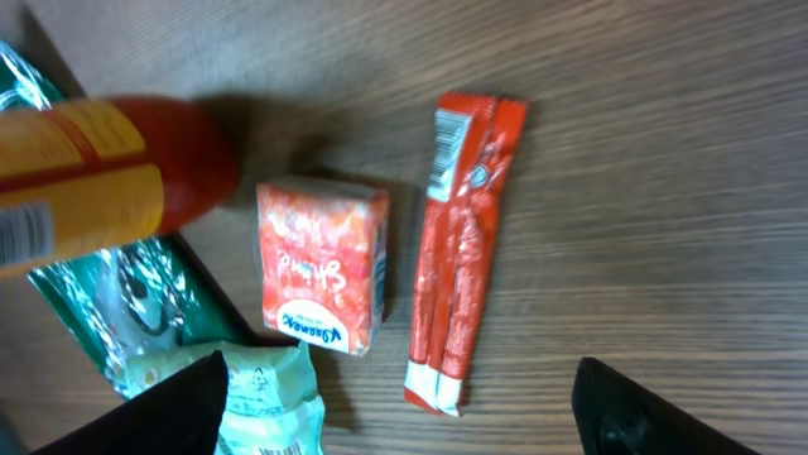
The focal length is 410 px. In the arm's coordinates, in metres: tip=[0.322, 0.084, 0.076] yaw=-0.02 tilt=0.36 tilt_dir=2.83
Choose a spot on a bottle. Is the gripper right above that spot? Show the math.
Bottle: pixel (119, 164)
Spot straight below the gripper: (466, 256)
Error right in the image ≈ -0.118 m
Error up in the image ≈ 0.037 m
Image right, in the arm's axes = (cos(yaw), sin(yaw)) = (cos(-0.02), sin(-0.02)) = (1.000, -0.020)
Image up, in the arm's axes = (-sin(yaw), cos(yaw)) = (0.020, 1.000)
Move = error right * image right + error up * image up = -0.118 * (1.000, -0.020) + 0.037 * (0.020, 1.000) = (-0.117, 0.039) m
Target = tip + move = (0.322, 0.084) + (-0.117, 0.039) = (0.205, 0.123) m
Distance to move = sqrt((-0.117)^2 + 0.039^2) = 0.123 m
Lined up (within 0.02 m)? 0.123 >= 0.02, so no
